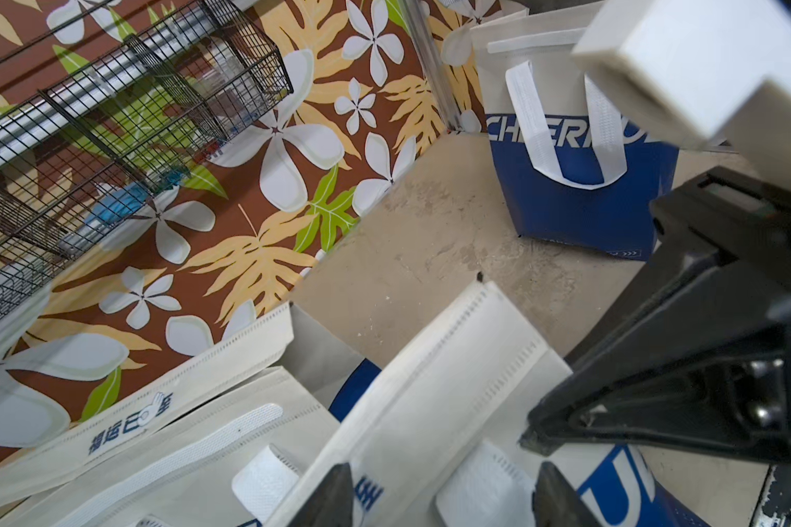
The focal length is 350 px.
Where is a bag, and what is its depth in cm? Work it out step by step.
Location: (582, 168)
Edge pixels: (556, 10), (603, 251)
Span in pixels = √((603 - 556)² + (251 - 10)²) = 246 px
Actual span ≈ 24.8 cm
Distance = focal length · actual span / span in pixels = 350 · 24.8 / 246 = 35.3 cm
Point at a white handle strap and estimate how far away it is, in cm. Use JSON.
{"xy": [603, 114], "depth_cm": 30.4}
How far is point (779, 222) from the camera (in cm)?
10.0
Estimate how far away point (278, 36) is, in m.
0.597
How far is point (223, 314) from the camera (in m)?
0.662
